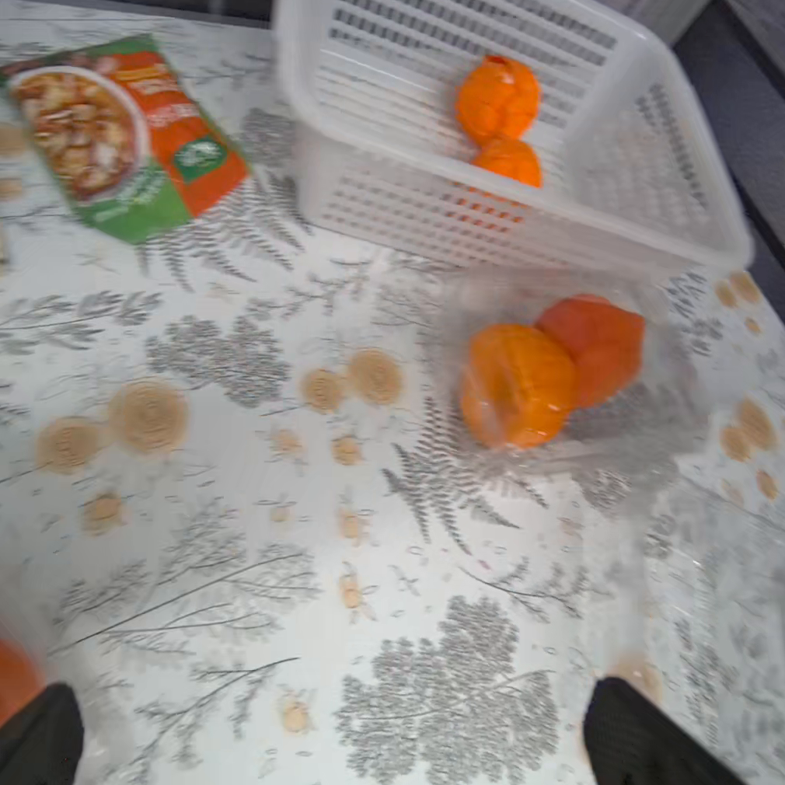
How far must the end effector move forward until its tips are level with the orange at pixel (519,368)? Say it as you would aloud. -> twenty-two centimetres
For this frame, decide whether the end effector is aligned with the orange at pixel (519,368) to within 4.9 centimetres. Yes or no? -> no
